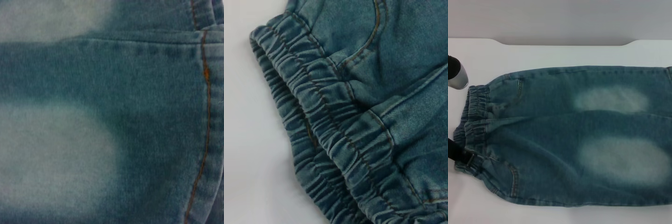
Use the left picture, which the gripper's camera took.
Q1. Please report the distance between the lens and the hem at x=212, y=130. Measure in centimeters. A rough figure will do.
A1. 21

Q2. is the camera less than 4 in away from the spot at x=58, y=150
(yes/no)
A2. No.

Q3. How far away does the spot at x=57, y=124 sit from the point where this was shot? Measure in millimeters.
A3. 248

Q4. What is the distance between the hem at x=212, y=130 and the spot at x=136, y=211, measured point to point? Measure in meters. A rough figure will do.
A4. 0.08

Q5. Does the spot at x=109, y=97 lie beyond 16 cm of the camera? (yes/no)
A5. Yes.

